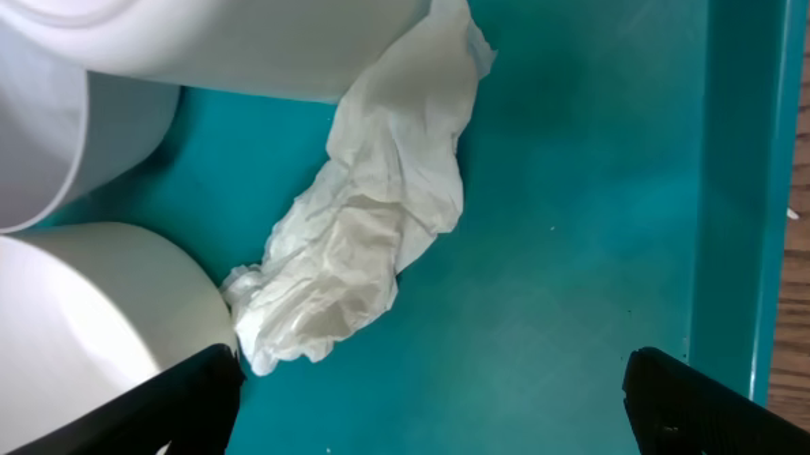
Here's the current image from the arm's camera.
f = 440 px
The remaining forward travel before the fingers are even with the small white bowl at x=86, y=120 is 42 mm.
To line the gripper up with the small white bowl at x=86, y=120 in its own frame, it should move 91 mm to the left and 44 mm up.
